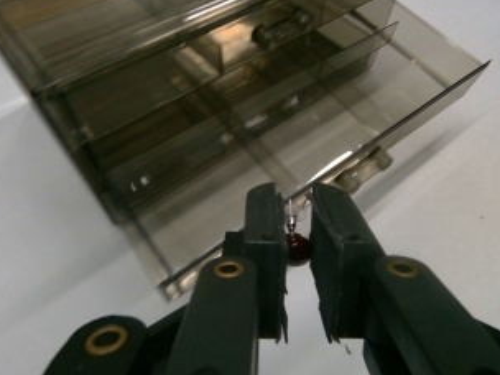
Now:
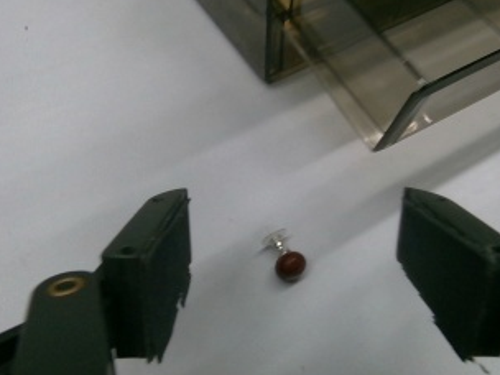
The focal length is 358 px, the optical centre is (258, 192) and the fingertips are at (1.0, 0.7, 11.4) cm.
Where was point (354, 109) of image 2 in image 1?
[152, 263]
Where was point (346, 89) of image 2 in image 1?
[148, 243]
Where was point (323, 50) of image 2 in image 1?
[130, 207]
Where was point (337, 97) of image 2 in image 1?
[140, 253]
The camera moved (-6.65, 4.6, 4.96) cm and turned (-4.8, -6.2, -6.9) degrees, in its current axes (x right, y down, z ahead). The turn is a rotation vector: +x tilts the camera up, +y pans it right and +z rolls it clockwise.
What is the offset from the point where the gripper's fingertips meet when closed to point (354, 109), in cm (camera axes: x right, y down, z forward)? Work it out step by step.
In image 1: (152, 263)
Lens distortion: small
With the camera's turn undone = (152, 263) rotated by (4.8, 6.2, 6.9) degrees = (188, 220)
Parallax in x = 188 - 354 = -166 px
Pixels from centre = 188 - 258 = -70 px
Depth = (focal length · move right - pixels from centre · move ahead) / parallax = (358 · (-6.65) - (-70) · 4.96) / (-166) = (-2380.7 - (-347.2)) / (-166) = -2033.5 / (-166) = 12.2 cm
Right of the camera = (x - centre x) · depth / focal length = (354 - 258) · 12.2 / 358 = 3.3 cm
Down from the camera = (y - centre y) · depth / focal length = (109 - 192) · 12.2 / 358 = -2.8 cm
Offset = (right, down, depth) - fingertips = (3.3, -2.8, 12.2) - (1.0, 0.7, 11.4) = (2.3, -3.5, 0.8) cm
Between the fingers? no
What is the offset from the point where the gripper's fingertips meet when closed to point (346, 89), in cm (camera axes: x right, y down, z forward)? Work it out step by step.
In image 1: (148, 243)
Lens distortion: small
With the camera's turn undone = (148, 243) rotated by (4.8, 6.2, 6.9) degrees = (186, 201)
Parallax in x = 186 - 346 = -160 px
Pixels from centre = 186 - 258 = -72 px
Depth = (focal length · move right - pixels from centre · move ahead) / parallax = (358 · (-6.65) - (-72) · 4.96) / (-160) = (-2380.7 - (-357.12)) / (-160) = -2023.58 / (-160) = 12.6 cm
Right of the camera = (x - centre x) · depth / focal length = (346 - 258) · 12.6 / 358 = 3.1 cm
Down from the camera = (y - centre y) · depth / focal length = (89 - 192) · 12.6 / 358 = -3.6 cm
Offset = (right, down, depth) - fingertips = (3.1, -3.6, 12.6) - (1.0, 0.7, 11.4) = (2.1, -4.3, 1.2) cm
Between the fingers? no
